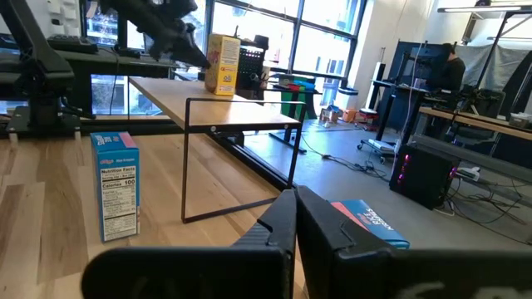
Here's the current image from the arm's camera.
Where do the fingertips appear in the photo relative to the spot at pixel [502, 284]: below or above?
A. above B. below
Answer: A
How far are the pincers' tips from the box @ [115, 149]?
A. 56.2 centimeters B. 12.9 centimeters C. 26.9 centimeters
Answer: C
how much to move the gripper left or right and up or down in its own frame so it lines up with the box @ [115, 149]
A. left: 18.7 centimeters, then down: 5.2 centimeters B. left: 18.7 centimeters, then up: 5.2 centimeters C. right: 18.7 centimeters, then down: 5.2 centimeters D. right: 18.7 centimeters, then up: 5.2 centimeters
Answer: A
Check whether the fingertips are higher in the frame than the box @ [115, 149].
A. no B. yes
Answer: A
